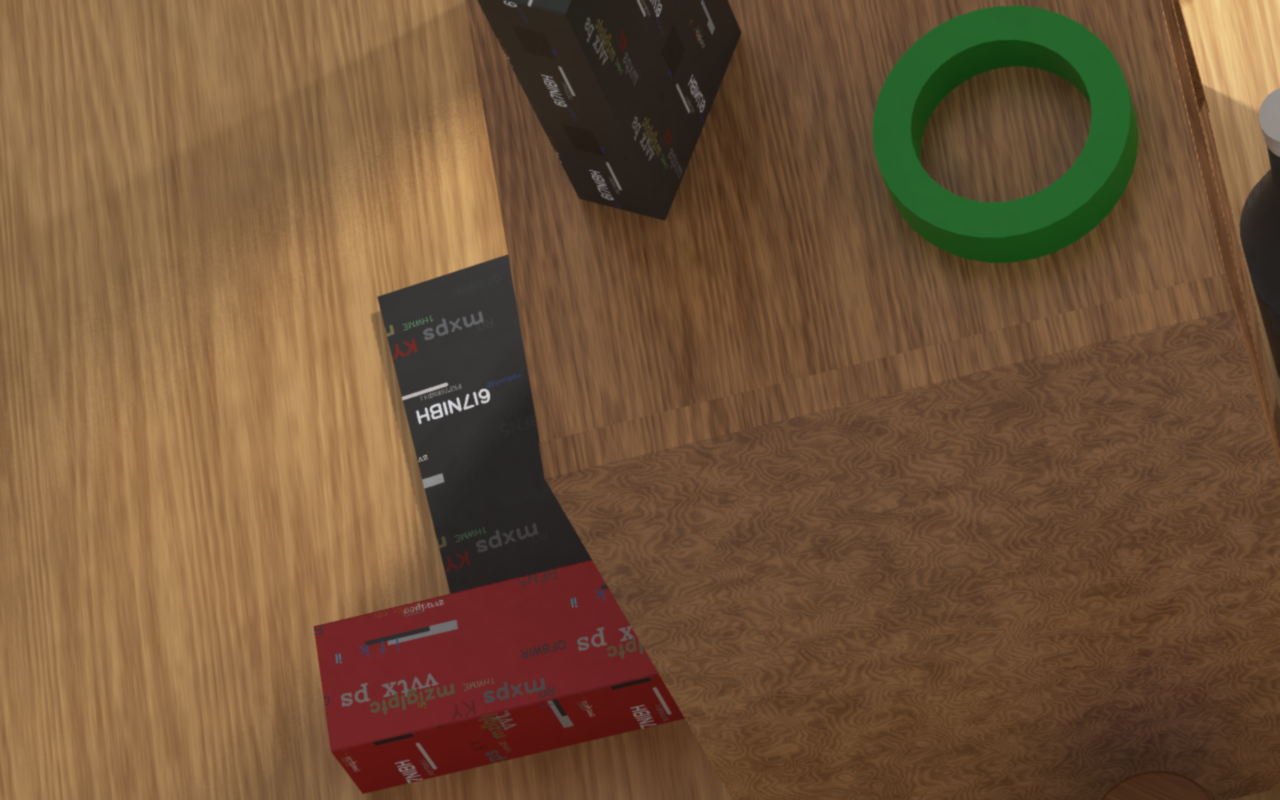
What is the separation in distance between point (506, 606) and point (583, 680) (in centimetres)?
6.0

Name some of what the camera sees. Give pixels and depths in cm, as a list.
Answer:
- box (485, 678): 277.0 cm

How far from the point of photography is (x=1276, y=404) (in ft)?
9.14

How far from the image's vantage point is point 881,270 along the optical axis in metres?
2.29

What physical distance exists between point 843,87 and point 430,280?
25.17 inches

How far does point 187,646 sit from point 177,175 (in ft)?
0.92

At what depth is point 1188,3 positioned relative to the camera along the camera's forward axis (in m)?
2.91

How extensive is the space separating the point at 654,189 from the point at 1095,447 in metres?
0.22

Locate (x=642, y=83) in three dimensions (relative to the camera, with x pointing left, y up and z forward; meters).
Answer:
(-0.001, 0.130, 2.254)

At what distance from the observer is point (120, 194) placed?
9.876ft

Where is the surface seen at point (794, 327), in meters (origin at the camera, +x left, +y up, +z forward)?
(-0.064, 0.030, 2.286)

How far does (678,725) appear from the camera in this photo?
280.4cm

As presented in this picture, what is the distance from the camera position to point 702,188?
2.32m

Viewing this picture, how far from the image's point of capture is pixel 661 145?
2.29 m

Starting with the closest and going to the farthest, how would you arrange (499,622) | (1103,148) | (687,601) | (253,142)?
(1103,148) → (687,601) → (499,622) → (253,142)

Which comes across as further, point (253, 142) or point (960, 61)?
point (253, 142)

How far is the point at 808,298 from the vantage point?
2.29 metres

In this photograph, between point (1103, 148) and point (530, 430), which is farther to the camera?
point (530, 430)
